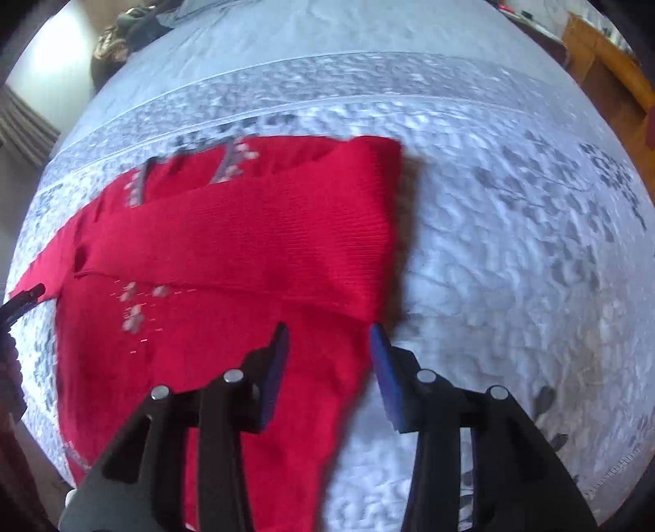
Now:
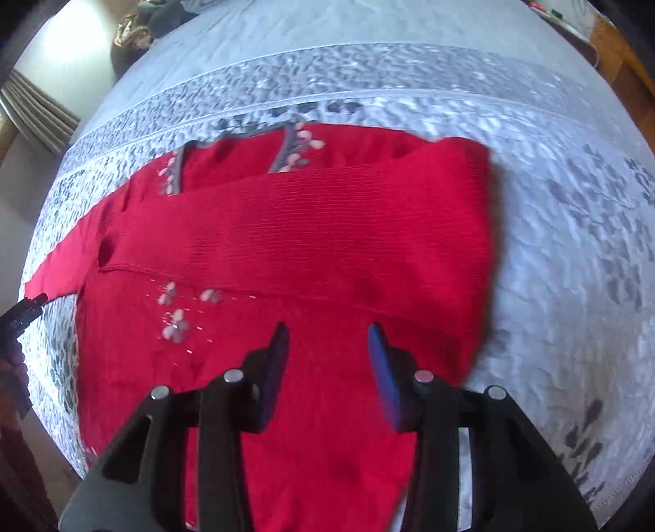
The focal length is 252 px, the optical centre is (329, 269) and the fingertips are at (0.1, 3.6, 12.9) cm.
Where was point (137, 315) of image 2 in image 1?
[105, 313]
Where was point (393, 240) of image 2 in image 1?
[309, 235]
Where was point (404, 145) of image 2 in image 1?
[326, 149]
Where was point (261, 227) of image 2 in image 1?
[204, 230]
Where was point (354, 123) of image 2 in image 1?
[286, 133]
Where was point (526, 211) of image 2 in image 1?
[445, 199]
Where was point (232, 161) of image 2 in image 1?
[183, 175]
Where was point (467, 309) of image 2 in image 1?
[370, 294]
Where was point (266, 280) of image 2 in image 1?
[205, 275]
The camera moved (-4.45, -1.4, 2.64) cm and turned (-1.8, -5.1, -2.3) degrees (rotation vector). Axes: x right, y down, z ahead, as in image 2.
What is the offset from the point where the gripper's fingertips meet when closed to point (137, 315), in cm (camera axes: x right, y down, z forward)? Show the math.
Same point in image 1: (105, 313)
Lens distortion: large, but it mostly cancels out here
With the camera's turn undone = (105, 313) rotated by (1.8, 5.1, 2.3) degrees = (142, 294)
Shift in y = 294 − 315 = -21 px
Pixels from centre = 294 − 269 = 25 px
Depth = (focal length × move down − pixels from centre × move ahead) / shift = (252 × (-1.4) − 25 × 2.64) / (-21) = (-352.8 − 66) / (-21) = -418.8 / (-21) = 19.9 cm
Right of the camera ≈ -19.6 cm
Down from the camera ≈ 4.7 cm
From the fingertips = (right, down, depth) − fingertips = (-19.6, 4.7, 19.9) − (0.1, 3.6, 12.9) = (-19.7, 1.1, 7.0) cm
Between the fingers? no
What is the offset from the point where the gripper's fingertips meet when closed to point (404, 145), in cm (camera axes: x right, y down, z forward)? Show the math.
Same point in image 1: (326, 149)
Lens distortion: too large to triangulate
Estimated depth ≈ 20.2 cm
Right of the camera ≈ 6.8 cm
Down from the camera ≈ -11.4 cm
From the fingertips = (right, down, depth) − fingertips = (6.8, -11.4, 20.2) − (0.1, 3.6, 12.9) = (6.7, -15.0, 7.3) cm
Between the fingers? no
